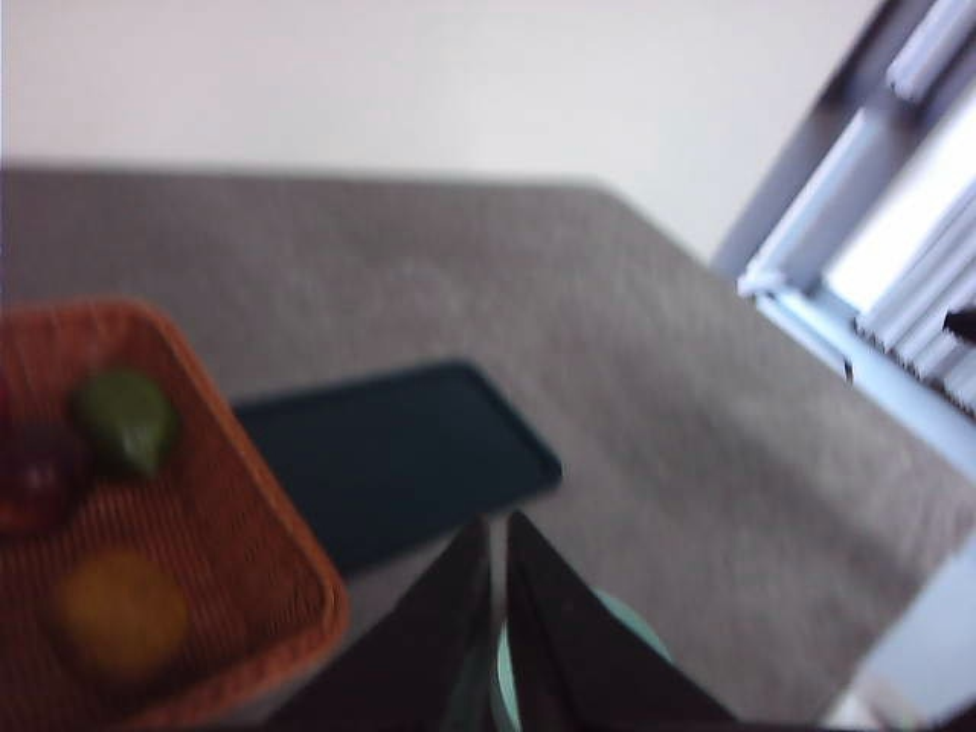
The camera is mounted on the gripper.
* **the green fruit length:** 7 cm
